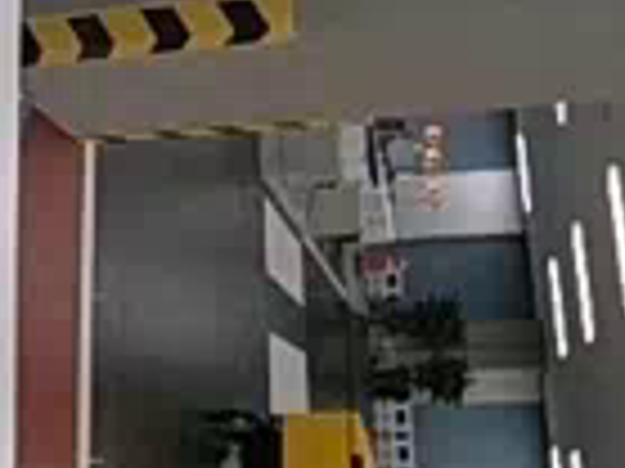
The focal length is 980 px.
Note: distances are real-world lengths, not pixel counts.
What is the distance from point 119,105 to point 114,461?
127.3cm

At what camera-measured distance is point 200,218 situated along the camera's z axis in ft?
16.210

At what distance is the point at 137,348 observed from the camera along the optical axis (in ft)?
12.109

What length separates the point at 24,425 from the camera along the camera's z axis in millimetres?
2562

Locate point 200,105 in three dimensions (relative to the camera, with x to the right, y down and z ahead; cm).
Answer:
(-32.9, -37.0, 279.1)

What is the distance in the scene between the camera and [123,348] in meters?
3.512

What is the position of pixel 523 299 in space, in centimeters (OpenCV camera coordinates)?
(279.7, 84.9, 1422.9)

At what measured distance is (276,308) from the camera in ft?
23.970

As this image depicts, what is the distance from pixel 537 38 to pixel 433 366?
12.065 meters

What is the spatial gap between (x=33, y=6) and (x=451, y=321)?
488.04 inches

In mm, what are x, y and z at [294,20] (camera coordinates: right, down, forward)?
(-47, -501, 2279)

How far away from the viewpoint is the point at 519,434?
1390.1 cm

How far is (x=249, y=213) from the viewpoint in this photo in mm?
6433

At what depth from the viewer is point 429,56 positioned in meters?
2.525

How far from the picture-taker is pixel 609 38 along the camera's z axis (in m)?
2.470
